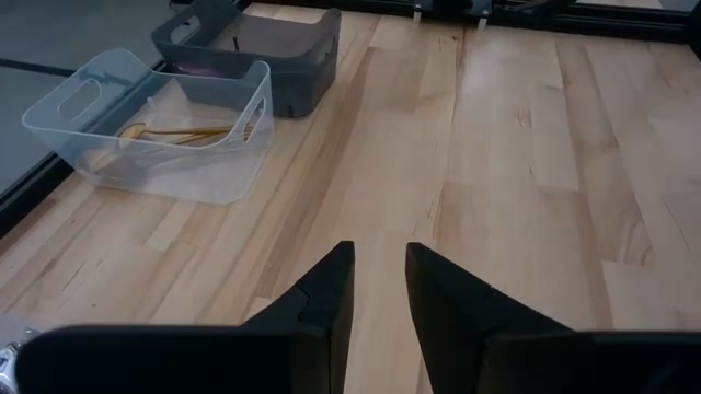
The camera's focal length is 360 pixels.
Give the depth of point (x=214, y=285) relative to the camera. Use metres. Maybe 0.292 metres.
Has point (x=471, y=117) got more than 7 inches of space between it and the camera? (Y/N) Y
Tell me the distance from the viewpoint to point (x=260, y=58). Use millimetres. 369 millimetres, roughly.
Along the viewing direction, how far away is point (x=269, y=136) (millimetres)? The depth is 389 millimetres.
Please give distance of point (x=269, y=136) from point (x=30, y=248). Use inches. That's roughly 9.5 inches.
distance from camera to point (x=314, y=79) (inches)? It's about 16.2 inches away.
